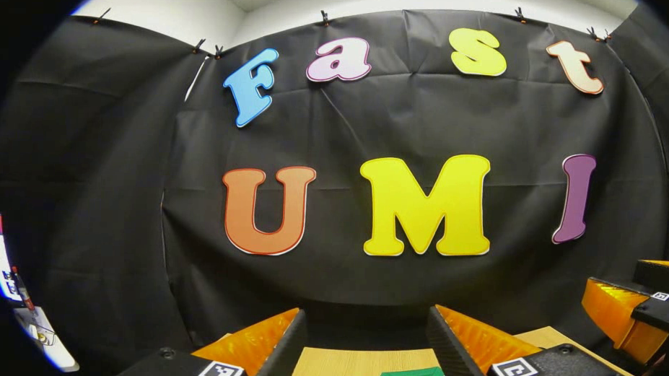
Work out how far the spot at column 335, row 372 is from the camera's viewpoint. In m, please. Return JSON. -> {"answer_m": 0.390}
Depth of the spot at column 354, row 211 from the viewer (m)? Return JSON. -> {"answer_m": 0.561}
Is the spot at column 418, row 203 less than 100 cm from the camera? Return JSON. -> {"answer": true}
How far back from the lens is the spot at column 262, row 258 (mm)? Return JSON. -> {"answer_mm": 581}
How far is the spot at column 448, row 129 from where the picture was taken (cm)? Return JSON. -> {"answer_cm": 52.2}
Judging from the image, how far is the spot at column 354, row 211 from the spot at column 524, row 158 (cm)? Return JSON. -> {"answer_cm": 47.9}
